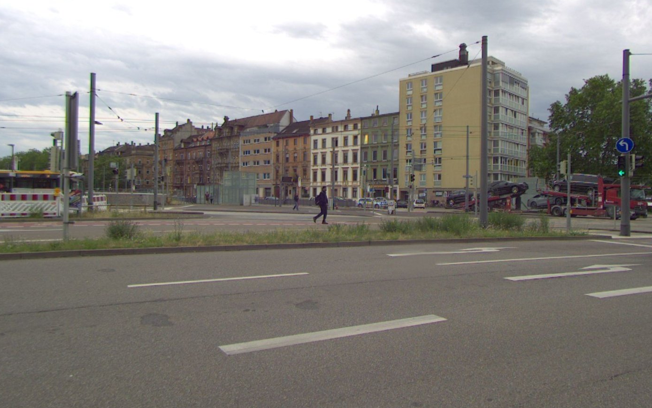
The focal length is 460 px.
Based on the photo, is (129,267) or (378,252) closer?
(129,267)

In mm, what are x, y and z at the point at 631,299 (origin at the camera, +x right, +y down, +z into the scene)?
(4314, 1300, 6856)

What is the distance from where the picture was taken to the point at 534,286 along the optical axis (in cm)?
758

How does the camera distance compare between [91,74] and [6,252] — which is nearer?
[6,252]

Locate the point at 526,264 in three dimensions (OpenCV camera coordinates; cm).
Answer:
(404, 117, 963)

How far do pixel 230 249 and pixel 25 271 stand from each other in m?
4.09

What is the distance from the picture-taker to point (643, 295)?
23.8 ft

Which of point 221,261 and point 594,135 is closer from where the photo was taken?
point 221,261

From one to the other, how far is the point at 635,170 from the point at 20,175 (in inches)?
3101

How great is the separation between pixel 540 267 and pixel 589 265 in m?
1.38

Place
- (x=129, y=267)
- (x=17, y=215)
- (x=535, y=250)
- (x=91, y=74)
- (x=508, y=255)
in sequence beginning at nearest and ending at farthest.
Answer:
(x=129, y=267) → (x=508, y=255) → (x=535, y=250) → (x=17, y=215) → (x=91, y=74)

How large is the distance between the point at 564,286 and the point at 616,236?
38.3 feet

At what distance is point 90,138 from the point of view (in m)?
23.1

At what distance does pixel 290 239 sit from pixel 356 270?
367 centimetres

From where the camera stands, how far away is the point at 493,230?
15.5 metres

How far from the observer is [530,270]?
902cm

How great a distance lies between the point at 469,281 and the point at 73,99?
8.61m

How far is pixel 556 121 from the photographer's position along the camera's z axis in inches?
3072

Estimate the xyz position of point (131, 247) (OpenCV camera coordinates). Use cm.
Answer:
(-402, 87, 936)

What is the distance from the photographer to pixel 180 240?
10.7 m

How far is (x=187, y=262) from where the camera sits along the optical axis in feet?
27.3

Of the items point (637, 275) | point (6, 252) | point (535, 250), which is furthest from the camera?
point (535, 250)

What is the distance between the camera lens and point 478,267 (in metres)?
9.20
